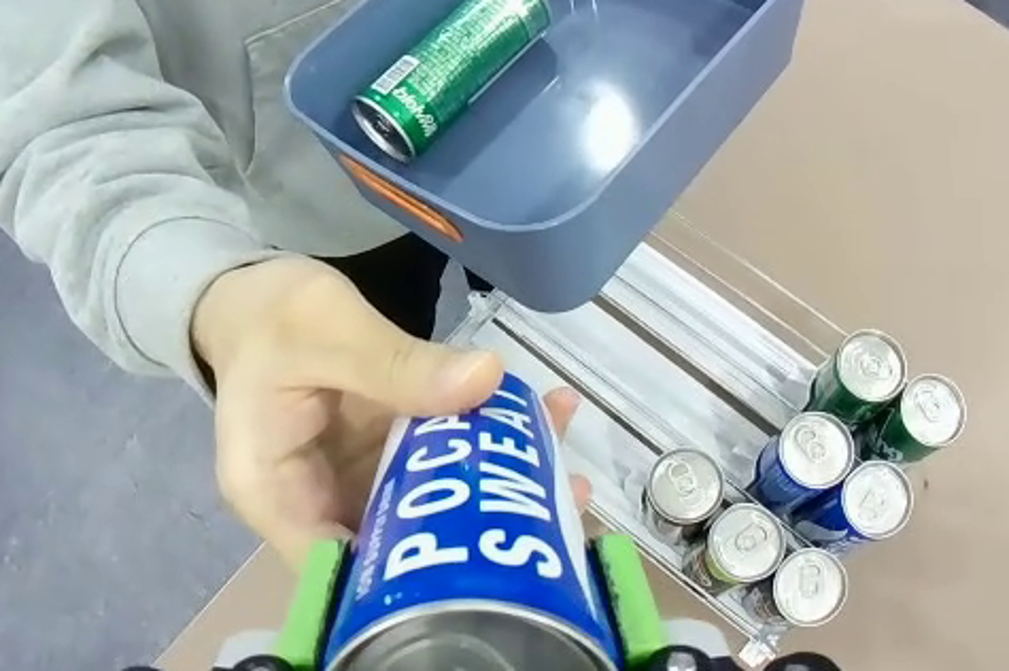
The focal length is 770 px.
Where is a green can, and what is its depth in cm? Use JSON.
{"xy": [453, 62], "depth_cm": 42.7}
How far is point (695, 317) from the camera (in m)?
0.648
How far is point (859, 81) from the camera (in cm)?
71.6
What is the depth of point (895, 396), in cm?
46.6
